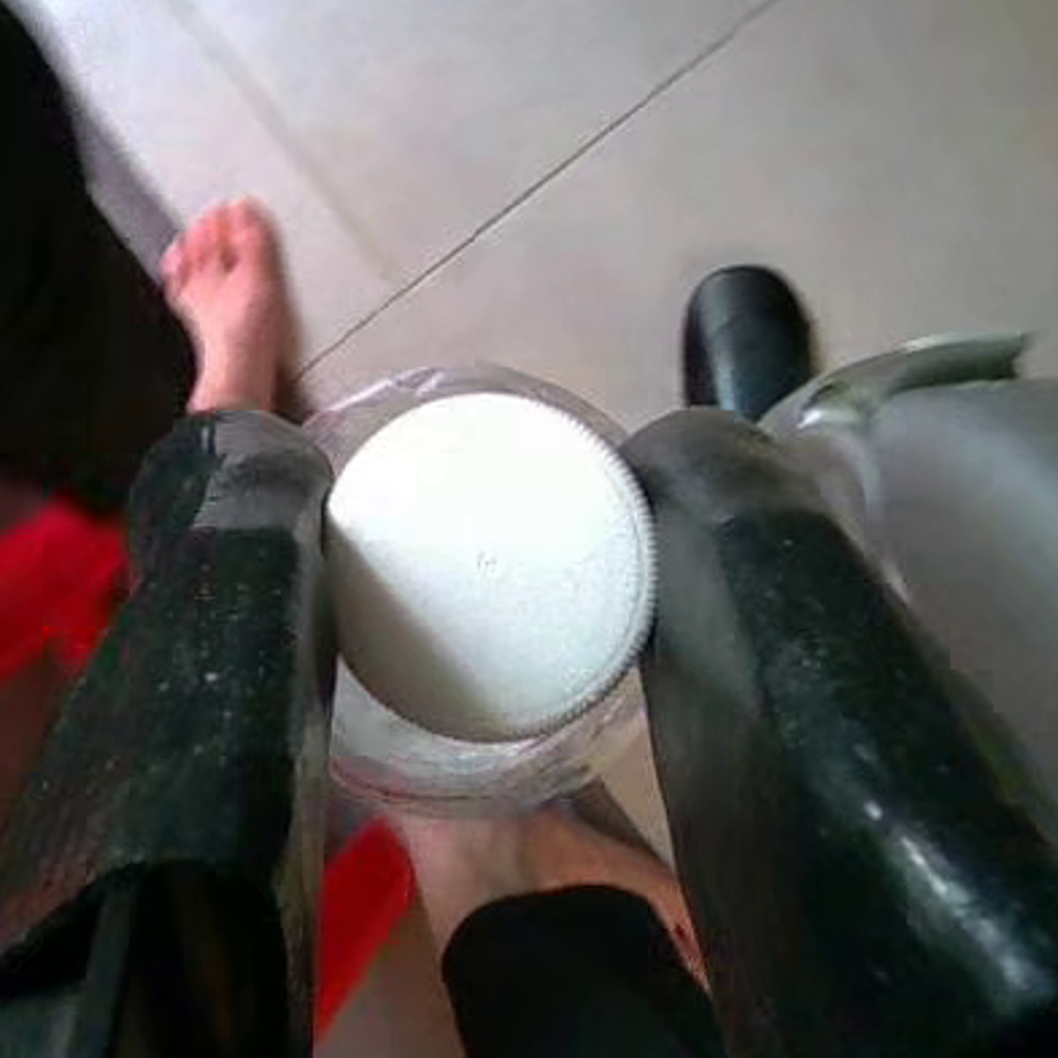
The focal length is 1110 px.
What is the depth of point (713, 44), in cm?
63.8
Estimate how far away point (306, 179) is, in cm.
69.4
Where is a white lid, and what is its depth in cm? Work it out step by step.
Location: (487, 519)
Edge pixels: (489, 395), (489, 740)
Size in pixels = 740 - 395 = 345 px
Actual size ~ 2.7 cm
Depth = focal length * actual size / size in pixels = 1110 * 2.7 / 345 = 8.7 cm
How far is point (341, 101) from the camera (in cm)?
68.7
